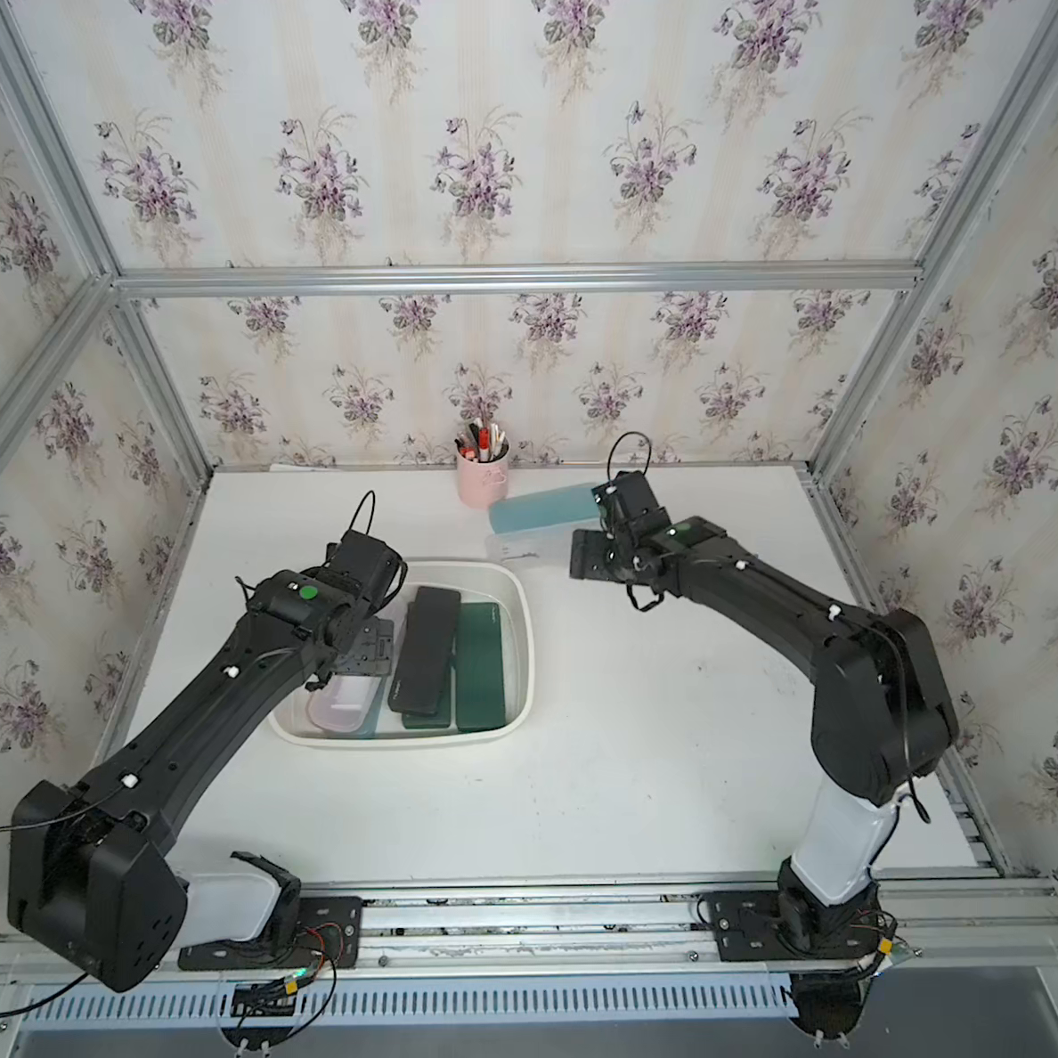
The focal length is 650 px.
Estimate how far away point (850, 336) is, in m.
1.062
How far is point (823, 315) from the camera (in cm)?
105.2
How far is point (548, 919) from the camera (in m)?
0.768
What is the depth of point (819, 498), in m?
1.235
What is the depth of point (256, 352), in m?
1.075
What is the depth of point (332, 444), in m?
1.221
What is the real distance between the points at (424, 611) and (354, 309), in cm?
49.0
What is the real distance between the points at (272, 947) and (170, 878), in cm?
30.6
